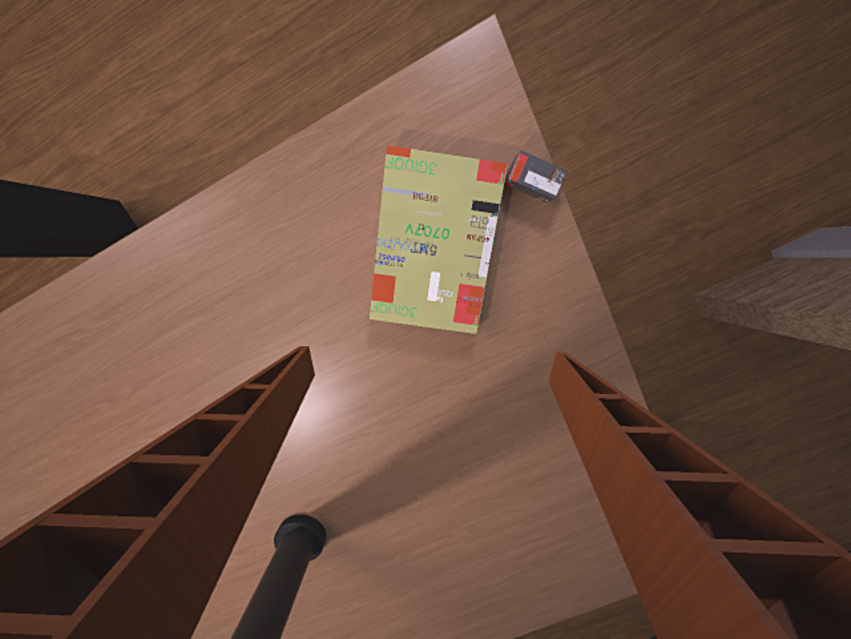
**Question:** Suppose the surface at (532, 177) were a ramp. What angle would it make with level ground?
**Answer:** Approximately 0°.

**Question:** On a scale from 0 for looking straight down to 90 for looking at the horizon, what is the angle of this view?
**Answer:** Approximately 12°.

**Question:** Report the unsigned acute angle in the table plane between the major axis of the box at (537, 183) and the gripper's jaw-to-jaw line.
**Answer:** Approximately 21°.

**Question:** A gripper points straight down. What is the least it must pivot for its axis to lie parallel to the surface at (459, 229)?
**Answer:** Approximately 90°.

